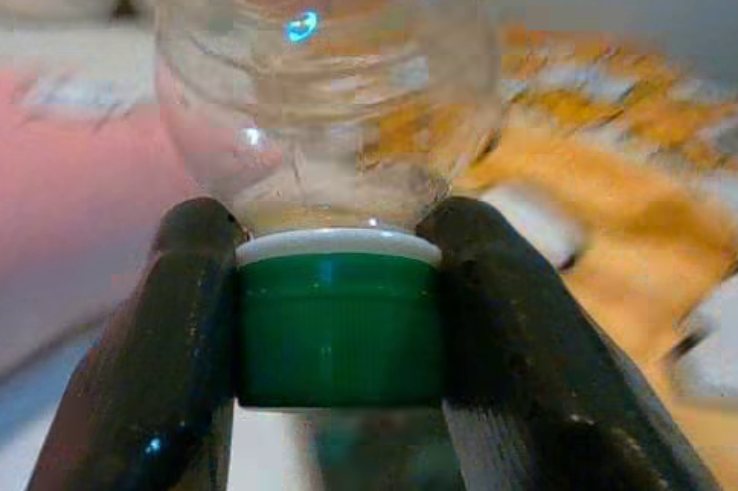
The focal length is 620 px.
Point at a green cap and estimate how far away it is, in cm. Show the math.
Position in the image: (340, 317)
Edge pixels: (240, 318), (439, 318)
Apparent span = 439 - 240 = 199 px
Actual span ~ 2.5 cm
Depth = focal length * actual span / apparent span = 620 * 2.5 / 199 = 7.8 cm
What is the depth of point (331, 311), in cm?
7.3
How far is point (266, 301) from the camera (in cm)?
7.7
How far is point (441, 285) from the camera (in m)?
0.082
